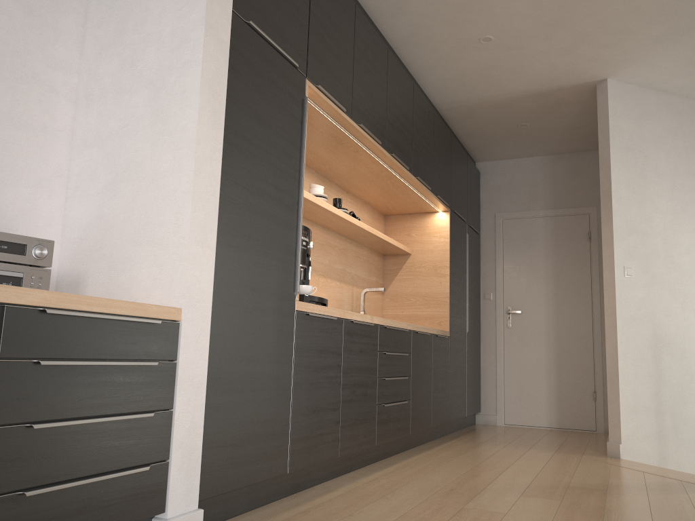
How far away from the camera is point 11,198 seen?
2077 mm

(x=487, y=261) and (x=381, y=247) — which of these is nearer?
(x=381, y=247)

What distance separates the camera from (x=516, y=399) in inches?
231

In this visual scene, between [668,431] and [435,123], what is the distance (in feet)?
9.28

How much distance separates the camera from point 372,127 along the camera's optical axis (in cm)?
357

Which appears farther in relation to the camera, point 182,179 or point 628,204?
point 628,204

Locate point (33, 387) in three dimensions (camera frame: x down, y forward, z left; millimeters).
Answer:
(310, 1464, 764)

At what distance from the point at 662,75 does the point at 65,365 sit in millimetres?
4425

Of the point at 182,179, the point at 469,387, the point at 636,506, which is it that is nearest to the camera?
the point at 182,179

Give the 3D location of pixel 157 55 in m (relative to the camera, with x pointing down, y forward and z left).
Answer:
(-0.75, 2.20, 0.70)

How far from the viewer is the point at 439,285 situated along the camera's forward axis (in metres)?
5.09

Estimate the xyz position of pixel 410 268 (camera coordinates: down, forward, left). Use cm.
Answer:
(7, 522, -55)

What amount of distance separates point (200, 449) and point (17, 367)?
2.50 ft

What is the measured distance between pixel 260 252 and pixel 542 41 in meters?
2.64

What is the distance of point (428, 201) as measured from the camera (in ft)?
16.0

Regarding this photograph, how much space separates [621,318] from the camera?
417 centimetres

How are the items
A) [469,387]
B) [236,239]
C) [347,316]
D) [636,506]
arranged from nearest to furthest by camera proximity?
[236,239] < [636,506] < [347,316] < [469,387]

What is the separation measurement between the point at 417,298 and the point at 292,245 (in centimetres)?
267

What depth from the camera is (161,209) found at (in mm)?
2074

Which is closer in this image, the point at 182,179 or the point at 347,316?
the point at 182,179

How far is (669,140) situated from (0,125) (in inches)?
175

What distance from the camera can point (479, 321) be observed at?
6.07 m

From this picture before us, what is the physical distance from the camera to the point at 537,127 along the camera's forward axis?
541 cm
